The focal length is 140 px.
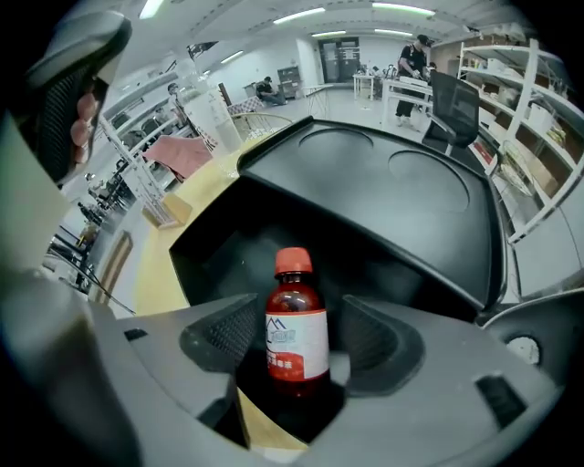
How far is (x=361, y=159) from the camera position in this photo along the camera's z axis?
0.117 metres

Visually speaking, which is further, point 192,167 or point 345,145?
point 192,167

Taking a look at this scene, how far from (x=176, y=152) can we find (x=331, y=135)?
1.680 meters

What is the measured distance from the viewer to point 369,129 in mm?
137

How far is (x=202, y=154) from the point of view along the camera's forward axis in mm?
1310

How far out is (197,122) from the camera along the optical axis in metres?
0.162

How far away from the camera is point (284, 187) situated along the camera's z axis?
0.118m

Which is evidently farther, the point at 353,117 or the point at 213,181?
the point at 353,117

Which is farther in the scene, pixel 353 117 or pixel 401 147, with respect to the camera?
pixel 353 117

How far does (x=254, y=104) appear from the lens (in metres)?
2.411

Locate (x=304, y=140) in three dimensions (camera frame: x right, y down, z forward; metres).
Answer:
(0.012, -0.110, 0.156)

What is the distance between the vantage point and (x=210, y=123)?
17.1 centimetres

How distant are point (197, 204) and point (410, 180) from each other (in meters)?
0.347

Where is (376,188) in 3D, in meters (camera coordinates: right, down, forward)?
(0.063, -0.031, 0.096)

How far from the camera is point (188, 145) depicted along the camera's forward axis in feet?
3.645

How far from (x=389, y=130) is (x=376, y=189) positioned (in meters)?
2.633

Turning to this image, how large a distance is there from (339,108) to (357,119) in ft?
3.308

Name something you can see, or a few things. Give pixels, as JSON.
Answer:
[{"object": "small bottle", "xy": [297, 310]}]
